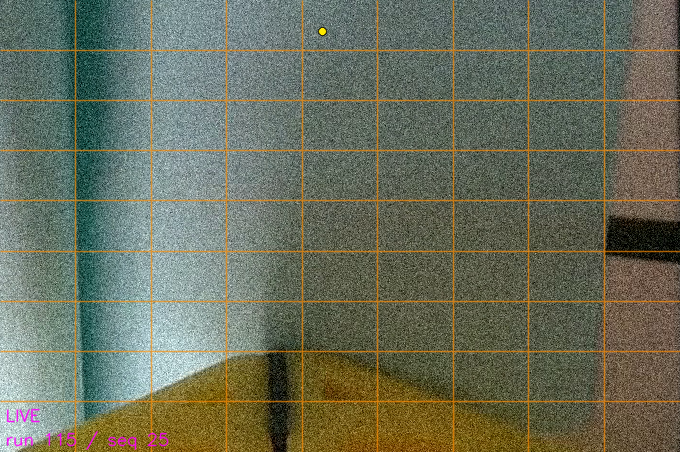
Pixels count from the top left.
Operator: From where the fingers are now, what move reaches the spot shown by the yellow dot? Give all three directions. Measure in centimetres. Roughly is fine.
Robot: right by 0 cm, then up by 5 cm, then back by 0 cm
